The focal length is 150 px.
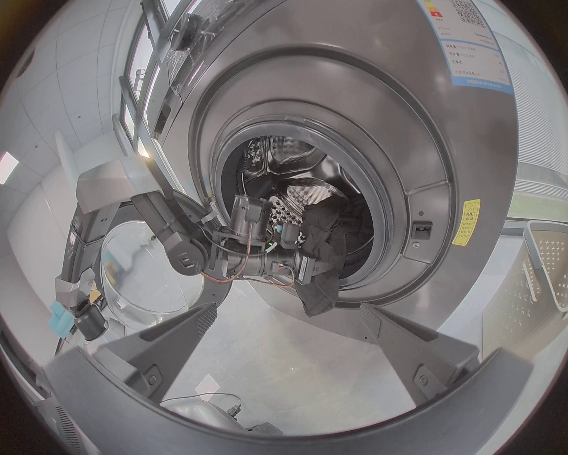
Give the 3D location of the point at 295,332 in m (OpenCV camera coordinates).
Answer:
(0.044, 0.400, 0.518)

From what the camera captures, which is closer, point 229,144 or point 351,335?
point 229,144

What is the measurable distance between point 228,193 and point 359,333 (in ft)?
1.669

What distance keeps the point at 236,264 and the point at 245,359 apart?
542mm

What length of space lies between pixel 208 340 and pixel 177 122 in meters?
0.843

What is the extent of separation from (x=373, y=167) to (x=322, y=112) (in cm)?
7.1

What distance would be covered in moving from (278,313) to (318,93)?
27.83 inches

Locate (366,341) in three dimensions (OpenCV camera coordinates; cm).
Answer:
(26.4, 36.6, 38.4)

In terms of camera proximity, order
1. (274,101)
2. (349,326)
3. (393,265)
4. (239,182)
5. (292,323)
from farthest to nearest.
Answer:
(292,323) → (349,326) → (239,182) → (393,265) → (274,101)

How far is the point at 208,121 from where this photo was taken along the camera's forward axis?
18.9cm

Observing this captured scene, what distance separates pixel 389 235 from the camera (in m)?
0.160

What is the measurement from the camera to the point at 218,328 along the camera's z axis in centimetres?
63.6

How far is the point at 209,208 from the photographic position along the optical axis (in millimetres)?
350

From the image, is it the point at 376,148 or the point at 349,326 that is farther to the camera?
the point at 349,326

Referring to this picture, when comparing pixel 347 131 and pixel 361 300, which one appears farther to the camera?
pixel 361 300

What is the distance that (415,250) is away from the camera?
0.150 m

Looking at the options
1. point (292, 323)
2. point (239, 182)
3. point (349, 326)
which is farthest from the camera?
point (292, 323)

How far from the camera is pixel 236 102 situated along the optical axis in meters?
0.151

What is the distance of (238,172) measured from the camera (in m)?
0.285

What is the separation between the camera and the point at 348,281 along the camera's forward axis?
0.834 ft

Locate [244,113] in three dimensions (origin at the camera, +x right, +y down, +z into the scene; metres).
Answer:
(-0.049, -0.140, 0.159)

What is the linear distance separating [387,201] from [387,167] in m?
0.036

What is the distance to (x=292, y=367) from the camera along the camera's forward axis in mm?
407
